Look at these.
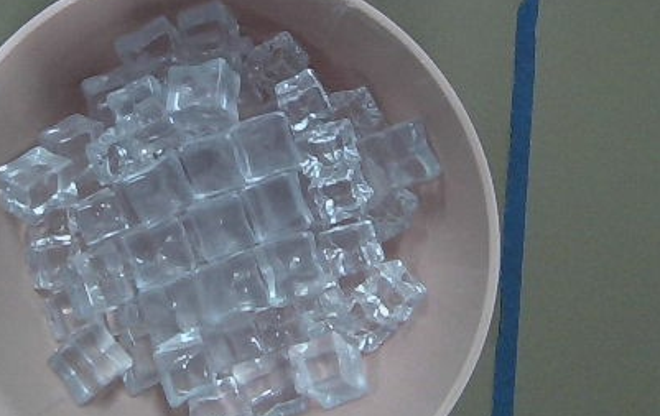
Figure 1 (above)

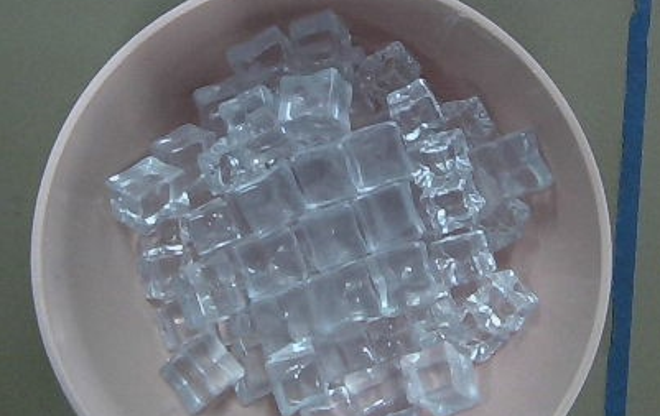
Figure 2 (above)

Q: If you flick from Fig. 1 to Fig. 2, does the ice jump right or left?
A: right
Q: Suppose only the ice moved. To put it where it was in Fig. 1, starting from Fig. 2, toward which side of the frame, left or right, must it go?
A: left
